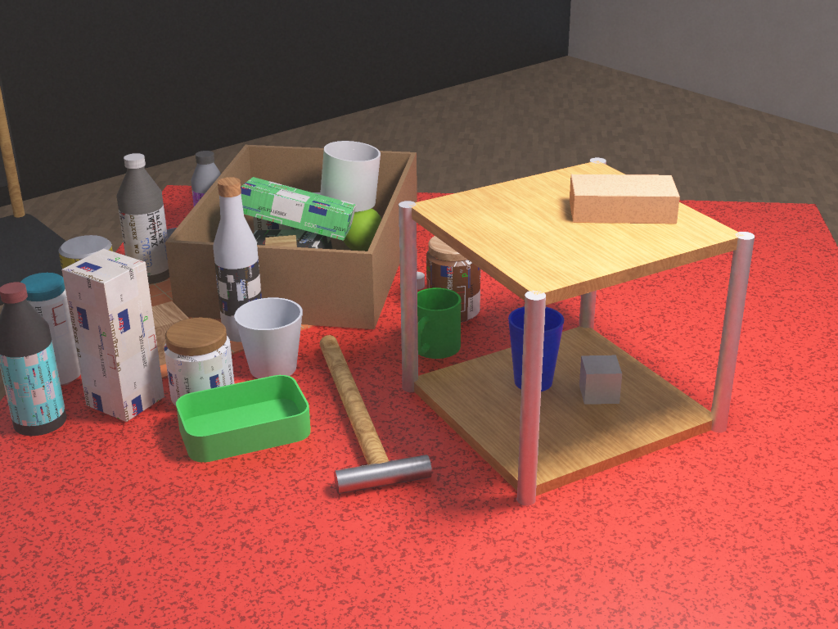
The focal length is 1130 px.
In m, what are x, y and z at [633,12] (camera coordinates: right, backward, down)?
(1.023, -5.364, -1.436)

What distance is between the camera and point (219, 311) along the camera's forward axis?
64.81 inches

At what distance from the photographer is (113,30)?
13.638 feet

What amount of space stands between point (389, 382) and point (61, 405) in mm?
418

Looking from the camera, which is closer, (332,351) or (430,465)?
(430,465)

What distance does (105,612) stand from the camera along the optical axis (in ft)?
3.702

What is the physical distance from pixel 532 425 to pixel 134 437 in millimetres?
508

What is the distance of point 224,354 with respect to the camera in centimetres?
142.0

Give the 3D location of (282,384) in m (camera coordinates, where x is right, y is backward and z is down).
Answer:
(-0.176, -1.452, 0.090)

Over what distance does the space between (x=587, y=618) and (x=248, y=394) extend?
0.544m

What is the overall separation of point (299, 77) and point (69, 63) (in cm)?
102.2

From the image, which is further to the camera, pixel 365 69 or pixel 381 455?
pixel 365 69

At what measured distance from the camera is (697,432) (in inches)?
54.47

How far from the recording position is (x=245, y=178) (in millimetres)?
1935

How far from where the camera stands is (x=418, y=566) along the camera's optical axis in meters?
1.183

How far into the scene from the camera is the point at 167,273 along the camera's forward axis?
5.792 ft
